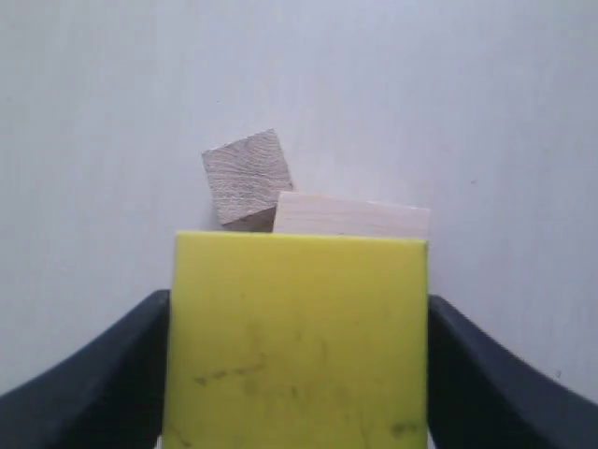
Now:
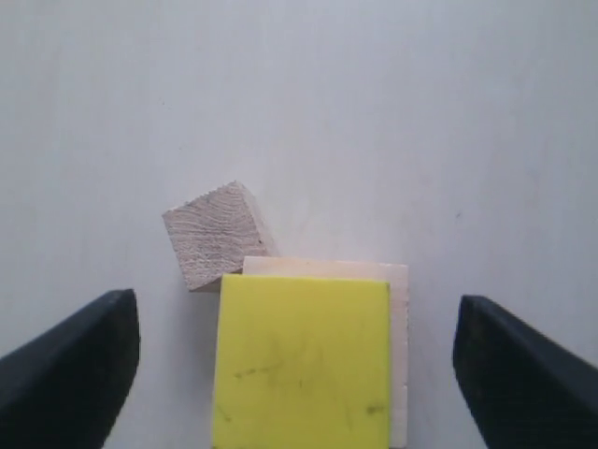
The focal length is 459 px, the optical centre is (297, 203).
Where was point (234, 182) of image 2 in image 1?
[272, 130]
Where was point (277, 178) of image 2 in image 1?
[306, 136]
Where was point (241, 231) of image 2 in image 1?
[274, 174]
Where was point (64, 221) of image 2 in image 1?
[101, 159]
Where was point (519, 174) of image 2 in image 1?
[533, 150]
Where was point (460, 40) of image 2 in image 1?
[489, 22]
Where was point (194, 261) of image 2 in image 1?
[228, 198]
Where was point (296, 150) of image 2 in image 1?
[326, 111]
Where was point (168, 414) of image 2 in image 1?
hidden
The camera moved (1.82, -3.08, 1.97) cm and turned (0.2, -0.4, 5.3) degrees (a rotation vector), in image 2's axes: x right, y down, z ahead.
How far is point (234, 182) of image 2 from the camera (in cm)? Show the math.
In image 1: (272, 130)
Lens distortion: small
Corrected for the turn = (272, 130) rotated by (-0.2, 0.4, -5.3) degrees = (269, 134)
Parallax in y = 134 - 182 = -48 px
Pixels from centre = 134 - 203 = -69 px
Depth = (focal length * move down - pixels from centre * move ahead) / parallax = (459 * (-3.08) - (-69) * 1.97) / (-48) = (-1413.72 - (-135.93)) / (-48) = -1277.79 / (-48) = 26.6 cm
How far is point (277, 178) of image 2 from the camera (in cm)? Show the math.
In image 1: (306, 136)
Lens distortion: small
Corrected for the turn = (306, 136) rotated by (-0.2, 0.4, -5.3) degrees = (303, 137)
Parallax in y = 137 - 178 = -41 px
Pixels from centre = 137 - 203 = -66 px
Depth = (focal length * move down - pixels from centre * move ahead) / parallax = (459 * (-3.08) - (-66) * 1.97) / (-41) = (-1413.72 - (-130.02)) / (-41) = -1283.7 / (-41) = 31.3 cm
